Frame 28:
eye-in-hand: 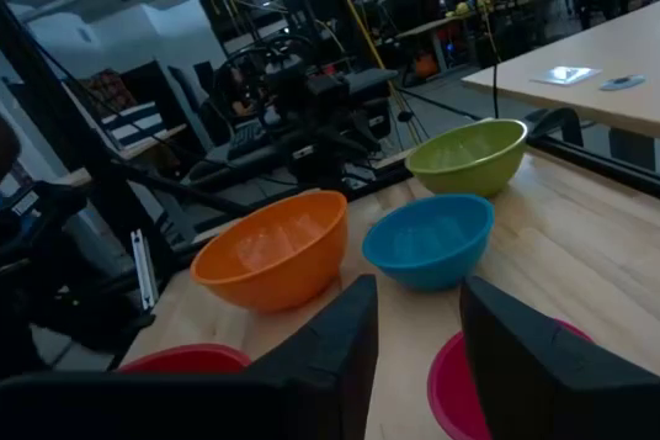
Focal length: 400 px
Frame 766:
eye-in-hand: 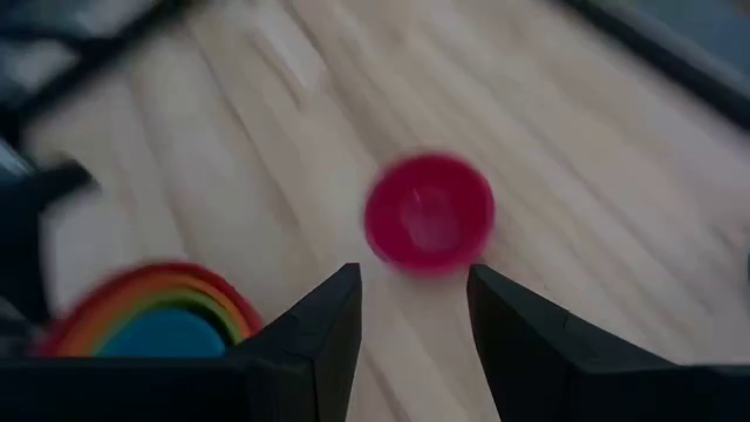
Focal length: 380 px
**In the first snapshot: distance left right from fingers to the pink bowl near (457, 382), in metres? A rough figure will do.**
Right by 0.05 metres.

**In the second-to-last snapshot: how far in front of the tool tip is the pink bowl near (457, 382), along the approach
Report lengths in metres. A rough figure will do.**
0.14 metres.

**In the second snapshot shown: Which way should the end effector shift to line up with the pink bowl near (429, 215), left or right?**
Right.

